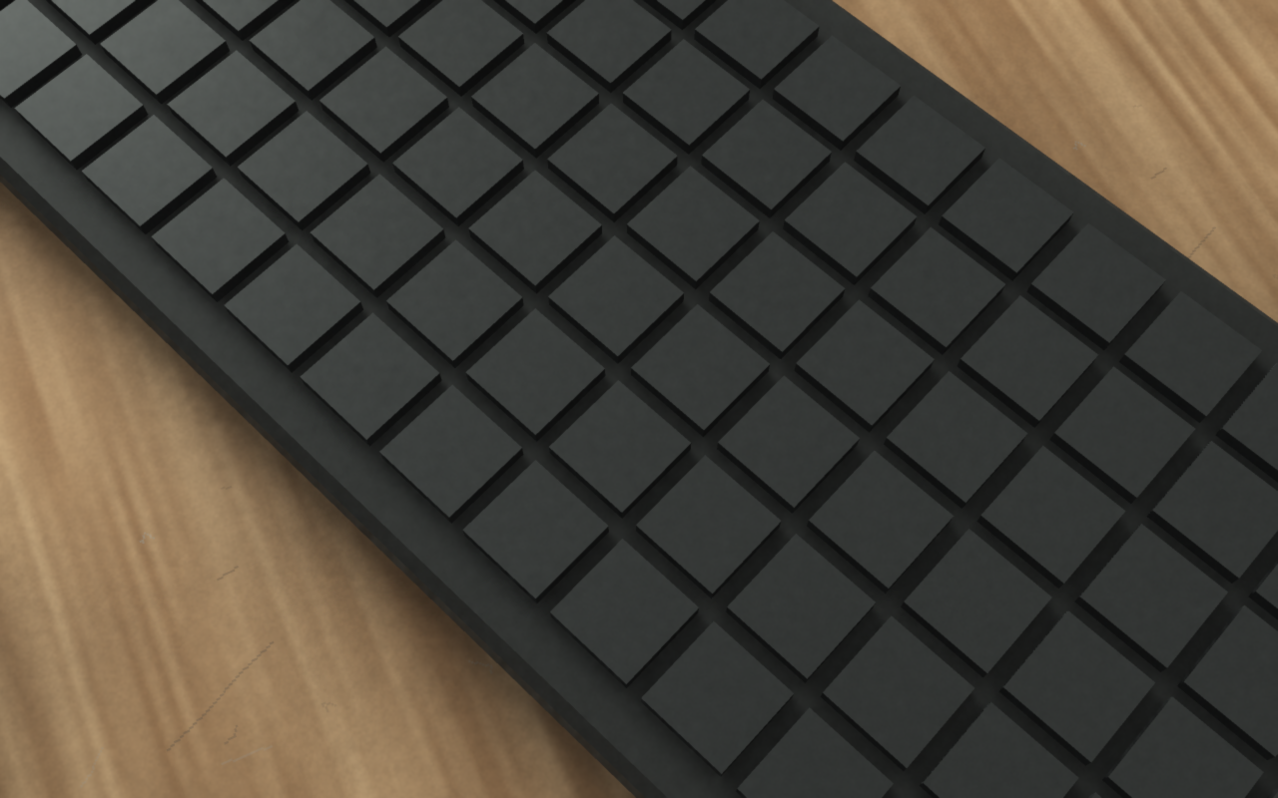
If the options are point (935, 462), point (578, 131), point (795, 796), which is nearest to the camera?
point (795, 796)

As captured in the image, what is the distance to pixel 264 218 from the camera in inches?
9.60

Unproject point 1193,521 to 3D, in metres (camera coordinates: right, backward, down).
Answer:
(0.086, -0.222, 0.019)

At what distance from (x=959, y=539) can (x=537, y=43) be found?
0.386 feet

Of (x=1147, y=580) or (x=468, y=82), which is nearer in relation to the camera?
(x=1147, y=580)

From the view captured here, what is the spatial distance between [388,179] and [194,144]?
0.04 meters

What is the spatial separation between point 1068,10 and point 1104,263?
68 mm

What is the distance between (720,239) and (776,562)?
5.7cm

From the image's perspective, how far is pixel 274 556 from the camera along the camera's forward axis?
0.780 feet

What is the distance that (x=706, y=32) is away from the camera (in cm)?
25.9

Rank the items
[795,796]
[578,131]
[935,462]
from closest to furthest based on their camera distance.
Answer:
[795,796], [935,462], [578,131]

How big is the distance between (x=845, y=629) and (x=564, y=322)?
0.225 ft

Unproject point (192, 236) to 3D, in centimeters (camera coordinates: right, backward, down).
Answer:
(-7.6, -24.2, -2.7)

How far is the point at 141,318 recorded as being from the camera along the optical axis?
25.5 cm

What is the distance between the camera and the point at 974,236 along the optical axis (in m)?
0.24

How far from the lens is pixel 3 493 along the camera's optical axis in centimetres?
24.2

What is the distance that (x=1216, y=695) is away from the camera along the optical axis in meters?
0.21

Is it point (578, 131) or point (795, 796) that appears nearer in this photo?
point (795, 796)

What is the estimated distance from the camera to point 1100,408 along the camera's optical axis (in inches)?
9.05

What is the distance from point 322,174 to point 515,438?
59mm

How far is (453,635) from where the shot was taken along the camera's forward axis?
0.23 m

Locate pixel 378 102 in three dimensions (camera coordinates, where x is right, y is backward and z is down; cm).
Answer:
(-4.6, -25.3, -5.3)
